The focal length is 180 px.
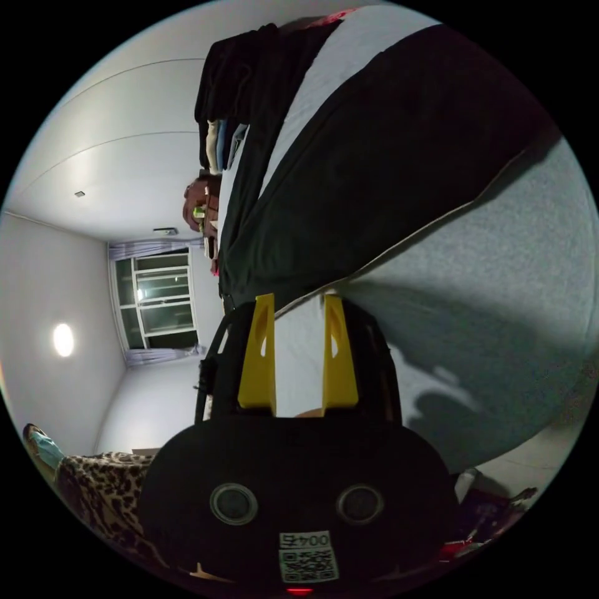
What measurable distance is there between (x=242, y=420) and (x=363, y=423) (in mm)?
40

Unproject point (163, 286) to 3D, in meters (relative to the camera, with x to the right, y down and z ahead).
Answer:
(-3.170, -0.429, 3.268)

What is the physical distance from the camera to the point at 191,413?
219.5 centimetres

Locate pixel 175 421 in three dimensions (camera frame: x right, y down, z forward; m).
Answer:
(-1.997, 1.843, 1.971)

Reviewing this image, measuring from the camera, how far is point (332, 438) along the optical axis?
44mm

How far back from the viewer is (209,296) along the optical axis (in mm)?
3736

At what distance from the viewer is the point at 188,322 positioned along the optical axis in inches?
145.00

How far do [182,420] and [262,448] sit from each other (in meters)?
3.268

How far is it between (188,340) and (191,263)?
1.829 metres

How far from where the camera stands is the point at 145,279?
2.997 meters

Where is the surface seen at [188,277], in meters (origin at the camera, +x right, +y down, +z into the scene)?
(-2.576, -0.627, 3.494)

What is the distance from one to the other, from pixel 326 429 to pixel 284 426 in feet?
0.044

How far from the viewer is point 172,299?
342.7cm

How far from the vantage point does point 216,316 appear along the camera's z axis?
3863 mm

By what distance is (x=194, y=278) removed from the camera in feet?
11.471

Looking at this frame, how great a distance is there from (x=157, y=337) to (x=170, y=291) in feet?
3.830

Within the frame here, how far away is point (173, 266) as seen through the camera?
3.310m
